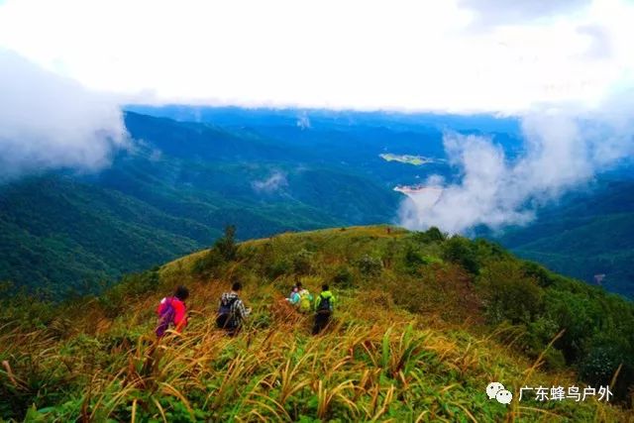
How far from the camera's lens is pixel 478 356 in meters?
7.52

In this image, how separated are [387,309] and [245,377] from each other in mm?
8443

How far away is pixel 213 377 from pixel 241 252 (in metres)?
17.8

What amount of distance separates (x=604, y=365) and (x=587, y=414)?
9.06 metres

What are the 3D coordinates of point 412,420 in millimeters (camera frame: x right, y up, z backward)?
(1041, -2277, -4797)

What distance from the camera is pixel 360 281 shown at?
728 inches

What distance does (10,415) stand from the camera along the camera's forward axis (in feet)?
14.5

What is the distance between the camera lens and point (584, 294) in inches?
1485

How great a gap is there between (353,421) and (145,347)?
273cm

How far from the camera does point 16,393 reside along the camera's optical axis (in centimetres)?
455

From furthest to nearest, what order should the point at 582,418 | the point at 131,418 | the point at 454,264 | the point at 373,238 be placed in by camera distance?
the point at 373,238, the point at 454,264, the point at 582,418, the point at 131,418

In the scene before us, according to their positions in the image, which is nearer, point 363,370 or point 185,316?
point 363,370

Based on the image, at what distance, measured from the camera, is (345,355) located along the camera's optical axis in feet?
20.6

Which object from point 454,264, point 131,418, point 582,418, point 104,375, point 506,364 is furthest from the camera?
point 454,264

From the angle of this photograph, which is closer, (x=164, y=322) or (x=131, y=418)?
(x=131, y=418)

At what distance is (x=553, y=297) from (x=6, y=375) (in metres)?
29.7

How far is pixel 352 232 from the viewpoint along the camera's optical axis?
74.2 meters

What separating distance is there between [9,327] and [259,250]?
52.9ft

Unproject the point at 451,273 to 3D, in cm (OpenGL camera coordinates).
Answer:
(822, -382, -2698)

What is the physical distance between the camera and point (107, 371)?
17.2 feet

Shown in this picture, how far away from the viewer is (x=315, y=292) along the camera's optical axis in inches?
587

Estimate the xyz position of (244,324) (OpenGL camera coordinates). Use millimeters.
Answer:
(-1275, -1977, -7711)

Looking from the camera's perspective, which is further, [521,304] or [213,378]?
[521,304]
